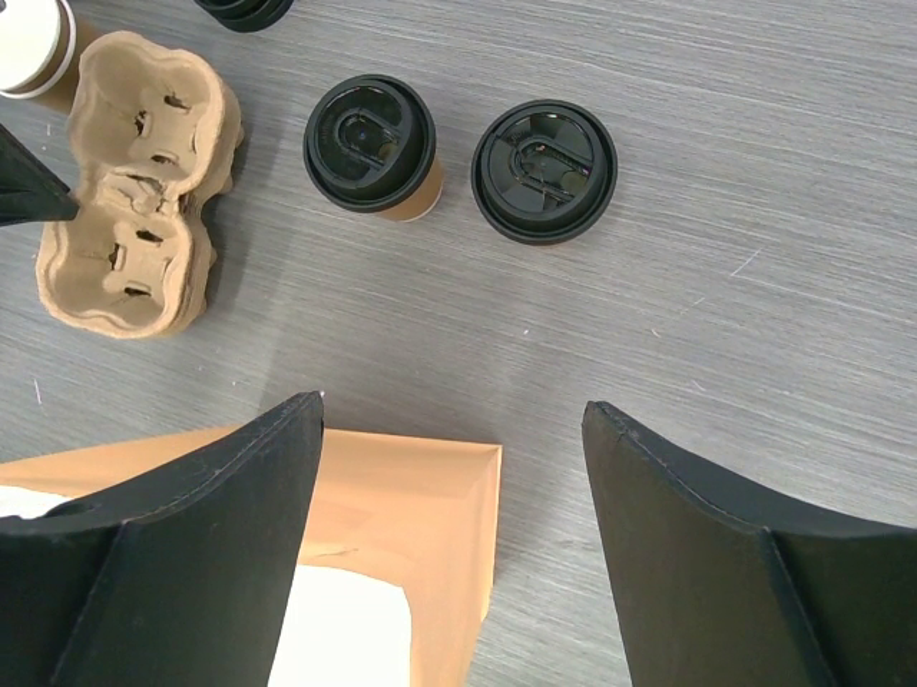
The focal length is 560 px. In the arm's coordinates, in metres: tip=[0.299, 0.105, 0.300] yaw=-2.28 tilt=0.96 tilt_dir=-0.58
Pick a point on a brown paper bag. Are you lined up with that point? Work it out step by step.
Brown paper bag: at (390, 537)
Spot straight below the gripper: (526, 395)
Gap right in the image ~ -0.031 m
Gap up in the image ~ -0.047 m
Image right, in the arm's axes = (cos(yaw), sin(yaw)) = (cos(-2.28), sin(-2.28)) = (-0.651, -0.759)
Image up, in the arm's axes = (-sin(yaw), cos(yaw)) = (0.759, -0.651)
Move = gap right * image right + gap up * image up = -0.031 * (-0.651, -0.759) + (-0.047) * (0.759, -0.651) = (-0.015, 0.054) m
New position = tip + move = (0.299, 0.105) + (-0.015, 0.054) = (0.284, 0.159) m
Length of the move = sqrt((-0.015)**2 + 0.054**2) = 0.056 m
Lined up (within 0.02 m)? 0.056 >= 0.02, so no
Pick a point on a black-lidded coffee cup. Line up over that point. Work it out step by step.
Black-lidded coffee cup: at (370, 132)
Spot straight below the gripper: (526, 395)
Gap right in the image ~ -0.092 m
Gap up in the image ~ 0.167 m
Image right, in the arm's axes = (cos(yaw), sin(yaw)) = (cos(-2.28), sin(-2.28)) = (-0.651, -0.759)
Image up, in the arm's axes = (-sin(yaw), cos(yaw)) = (0.759, -0.651)
Move = gap right * image right + gap up * image up = -0.092 * (-0.651, -0.759) + 0.167 * (0.759, -0.651) = (0.187, -0.039) m
New position = tip + move = (0.299, 0.105) + (0.187, -0.039) = (0.486, 0.066) m
Length of the move = sqrt(0.187**2 + (-0.039)**2) = 0.191 m
Lined up already (within 0.02 m)? 0.191 >= 0.02, so no
